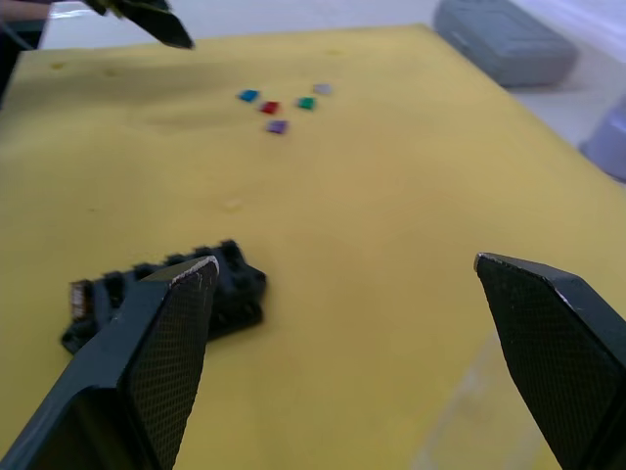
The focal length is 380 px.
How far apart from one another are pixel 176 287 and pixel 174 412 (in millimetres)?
23

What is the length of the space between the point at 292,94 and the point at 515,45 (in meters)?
0.315

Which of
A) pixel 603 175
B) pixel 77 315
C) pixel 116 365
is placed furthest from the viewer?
pixel 603 175

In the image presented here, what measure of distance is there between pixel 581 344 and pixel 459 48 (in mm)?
593

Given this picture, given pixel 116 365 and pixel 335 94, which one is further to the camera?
pixel 335 94

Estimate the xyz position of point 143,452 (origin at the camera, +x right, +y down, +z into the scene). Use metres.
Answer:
(-0.028, 0.036, 0.062)

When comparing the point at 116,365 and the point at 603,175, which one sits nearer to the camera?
the point at 116,365

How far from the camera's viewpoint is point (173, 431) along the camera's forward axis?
0.231 ft

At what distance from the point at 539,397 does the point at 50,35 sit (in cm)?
61.8

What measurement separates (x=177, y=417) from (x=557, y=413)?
72 millimetres

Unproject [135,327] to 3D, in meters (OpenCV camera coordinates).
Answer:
(-0.030, 0.016, 0.063)

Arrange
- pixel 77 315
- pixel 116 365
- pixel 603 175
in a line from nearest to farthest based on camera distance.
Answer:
pixel 116 365
pixel 77 315
pixel 603 175

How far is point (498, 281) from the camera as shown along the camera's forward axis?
0.095 m

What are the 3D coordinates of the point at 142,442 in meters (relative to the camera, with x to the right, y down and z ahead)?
(-0.028, 0.033, 0.061)

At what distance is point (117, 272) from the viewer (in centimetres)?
20.6

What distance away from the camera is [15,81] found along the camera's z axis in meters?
0.391

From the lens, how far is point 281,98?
0.400 meters

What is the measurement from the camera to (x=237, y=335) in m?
0.217

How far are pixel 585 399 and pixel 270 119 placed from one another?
348 millimetres

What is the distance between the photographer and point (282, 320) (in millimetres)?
225

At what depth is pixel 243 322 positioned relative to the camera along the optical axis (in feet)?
0.698

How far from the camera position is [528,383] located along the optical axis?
0.267 feet
